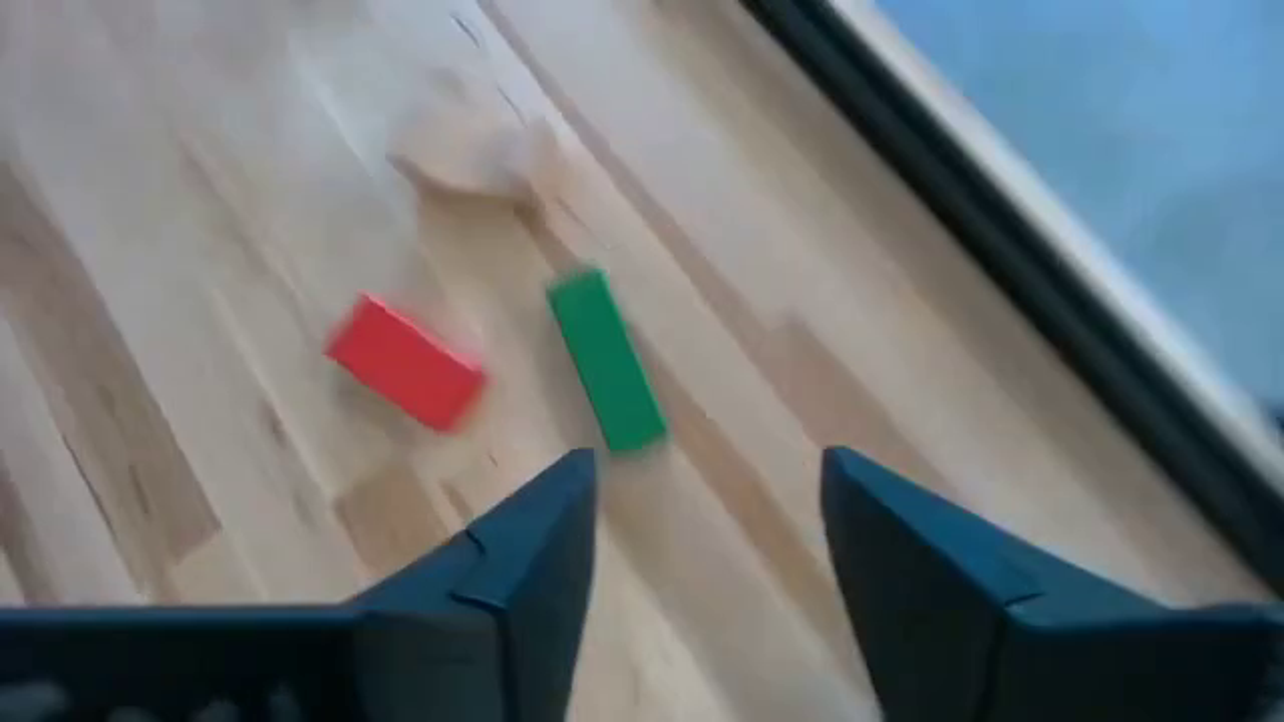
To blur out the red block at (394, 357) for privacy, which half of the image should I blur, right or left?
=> Left
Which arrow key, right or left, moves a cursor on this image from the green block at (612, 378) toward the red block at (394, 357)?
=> Left
